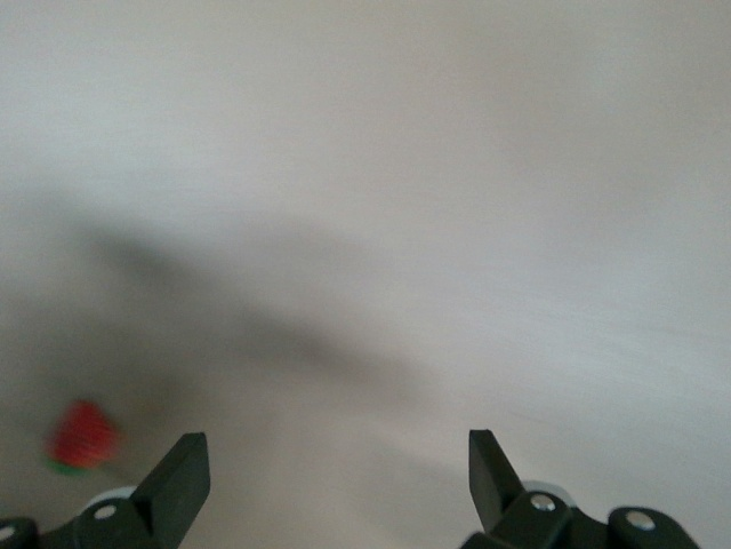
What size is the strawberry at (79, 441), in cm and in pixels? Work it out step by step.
Actual size ≈ 4.5 cm
Edges: (54, 467), (107, 414)
Size in the image = √((107 − 54)² + (467 − 414)²) = 75 px
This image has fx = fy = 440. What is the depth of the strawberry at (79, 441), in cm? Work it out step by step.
Depth = focal length × actual size / size in the image = 440 × 4.5 / 75 = 26.4 cm
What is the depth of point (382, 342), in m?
0.25
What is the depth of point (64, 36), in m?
0.26
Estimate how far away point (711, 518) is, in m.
0.23
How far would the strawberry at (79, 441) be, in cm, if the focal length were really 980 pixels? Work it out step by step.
Depth = focal length × actual size / size in the image = 980 × 4.5 / 75 = 58.8 cm
